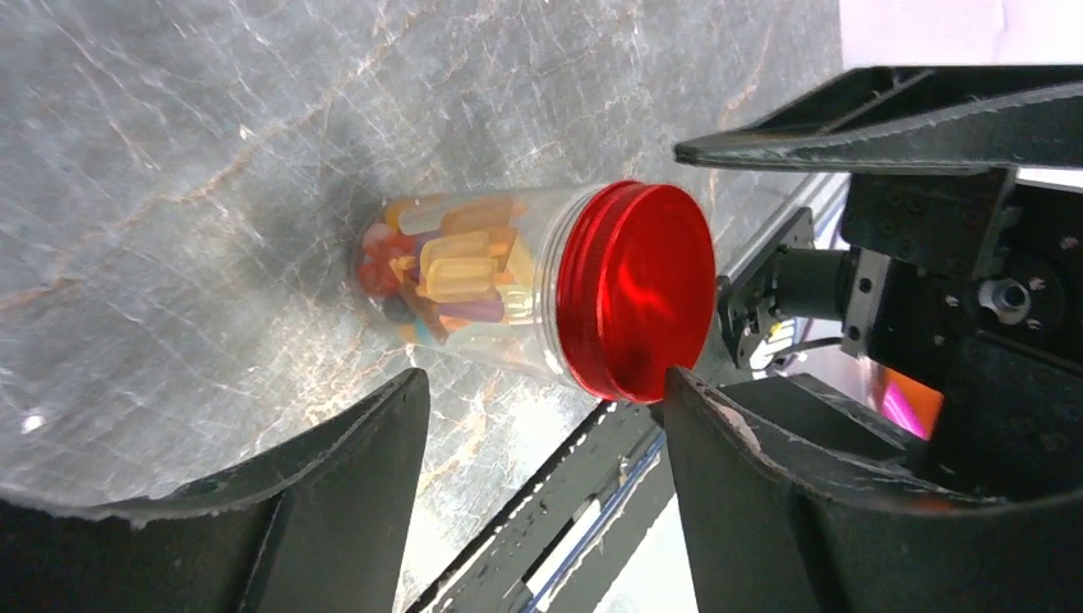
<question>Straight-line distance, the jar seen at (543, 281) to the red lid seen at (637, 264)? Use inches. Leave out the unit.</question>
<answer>1.0</answer>
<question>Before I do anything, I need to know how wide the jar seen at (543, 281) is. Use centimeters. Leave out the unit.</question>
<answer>5.6</answer>
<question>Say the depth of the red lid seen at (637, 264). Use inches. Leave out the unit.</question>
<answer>5.8</answer>
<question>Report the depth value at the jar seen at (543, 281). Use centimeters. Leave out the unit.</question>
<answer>14.6</answer>
